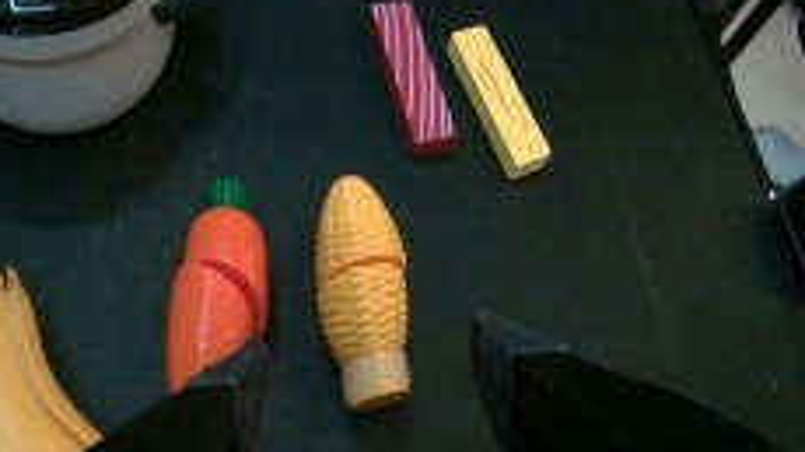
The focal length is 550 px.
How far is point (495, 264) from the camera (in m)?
0.28
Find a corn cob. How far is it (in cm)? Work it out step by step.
Pixel: (365, 285)
Edge pixels: (316, 294), (407, 294)
Size in pixels = 407 − 316 = 91 px
True size ≈ 3.7 cm
Depth = focal length × true size ÷ size in pixels = 550 × 3.7 ÷ 91 = 22.4 cm
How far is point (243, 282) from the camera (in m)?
0.21
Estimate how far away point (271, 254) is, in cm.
25.2
